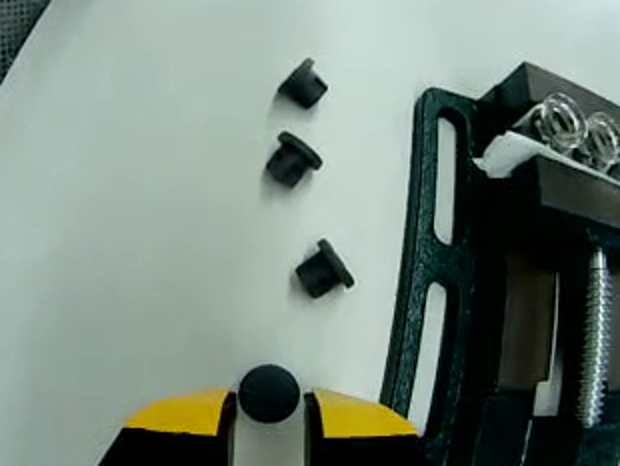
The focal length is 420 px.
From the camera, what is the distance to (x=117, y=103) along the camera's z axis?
0.499ft

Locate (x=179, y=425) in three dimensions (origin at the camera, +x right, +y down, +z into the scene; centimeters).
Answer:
(-2.9, 4.6, 8.9)

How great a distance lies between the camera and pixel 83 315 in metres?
0.130

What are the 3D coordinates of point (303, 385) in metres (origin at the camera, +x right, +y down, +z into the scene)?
(-0.001, 0.052, 0.138)

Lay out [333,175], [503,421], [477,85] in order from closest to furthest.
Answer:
[503,421], [333,175], [477,85]

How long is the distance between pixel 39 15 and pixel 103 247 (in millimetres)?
145

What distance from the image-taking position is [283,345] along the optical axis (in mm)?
141

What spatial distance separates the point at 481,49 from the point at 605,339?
0.154 m

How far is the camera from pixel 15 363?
0.119m

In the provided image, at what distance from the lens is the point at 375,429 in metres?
0.089

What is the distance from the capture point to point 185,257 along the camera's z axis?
14.2 cm

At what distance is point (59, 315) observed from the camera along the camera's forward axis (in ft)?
0.419

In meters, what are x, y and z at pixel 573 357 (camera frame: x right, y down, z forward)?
(0.096, 0.046, 0.128)

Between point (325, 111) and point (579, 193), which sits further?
point (325, 111)

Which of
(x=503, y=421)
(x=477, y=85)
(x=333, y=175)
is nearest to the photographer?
(x=503, y=421)

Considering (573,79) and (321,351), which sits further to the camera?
(573,79)

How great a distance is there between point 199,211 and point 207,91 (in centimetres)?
5.1

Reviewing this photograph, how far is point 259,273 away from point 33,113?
0.379 ft

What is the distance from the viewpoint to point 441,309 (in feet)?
0.498

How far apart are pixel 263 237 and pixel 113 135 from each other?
0.071 meters

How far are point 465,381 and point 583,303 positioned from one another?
0.169ft

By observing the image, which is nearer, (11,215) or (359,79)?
(11,215)

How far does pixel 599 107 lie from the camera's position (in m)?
0.144
